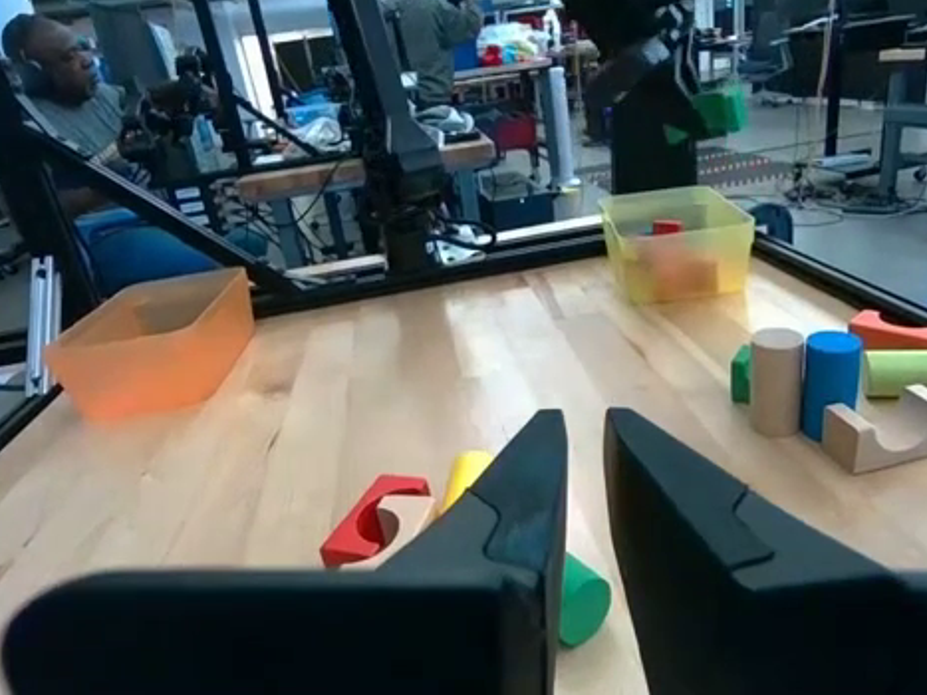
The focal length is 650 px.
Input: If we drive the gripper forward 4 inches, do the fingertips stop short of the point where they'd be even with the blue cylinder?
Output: yes
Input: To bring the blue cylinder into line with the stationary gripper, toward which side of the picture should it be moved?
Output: left
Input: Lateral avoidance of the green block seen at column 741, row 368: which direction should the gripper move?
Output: left
